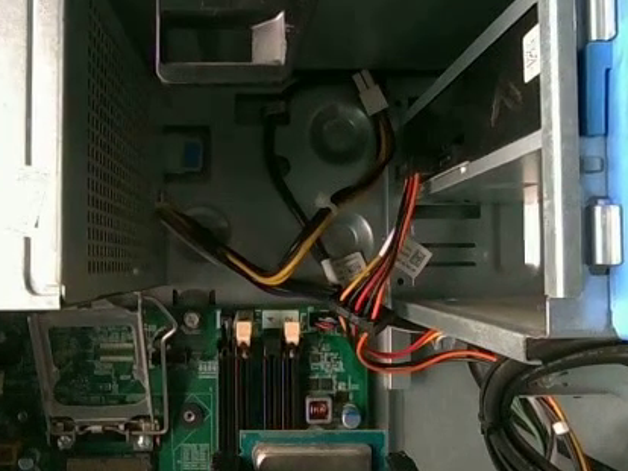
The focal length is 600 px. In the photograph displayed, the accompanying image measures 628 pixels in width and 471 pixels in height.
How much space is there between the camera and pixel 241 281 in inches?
11.04

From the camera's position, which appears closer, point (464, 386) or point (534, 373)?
point (534, 373)

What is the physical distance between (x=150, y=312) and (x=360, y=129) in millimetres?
130

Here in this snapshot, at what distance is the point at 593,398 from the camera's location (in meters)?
0.302

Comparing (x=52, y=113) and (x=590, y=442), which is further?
(x=590, y=442)

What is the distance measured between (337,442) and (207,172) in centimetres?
16.5

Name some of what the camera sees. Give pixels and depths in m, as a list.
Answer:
- open socket (96, 366): 0.264 m
- motherboard (188, 445): 0.267 m

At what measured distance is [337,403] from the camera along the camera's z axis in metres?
0.273

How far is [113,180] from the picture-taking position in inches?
6.93

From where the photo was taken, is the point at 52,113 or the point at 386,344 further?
the point at 386,344

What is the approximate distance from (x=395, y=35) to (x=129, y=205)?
11.2cm

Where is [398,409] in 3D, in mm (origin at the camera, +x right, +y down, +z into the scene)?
(40, 83, 290)

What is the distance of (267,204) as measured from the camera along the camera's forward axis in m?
0.286

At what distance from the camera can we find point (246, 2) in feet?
0.445

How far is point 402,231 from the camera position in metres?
0.234

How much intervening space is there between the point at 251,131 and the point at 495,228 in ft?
0.407

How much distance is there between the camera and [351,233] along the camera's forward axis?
0.291m

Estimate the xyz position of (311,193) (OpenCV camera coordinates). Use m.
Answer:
(-0.001, -0.020, 0.288)
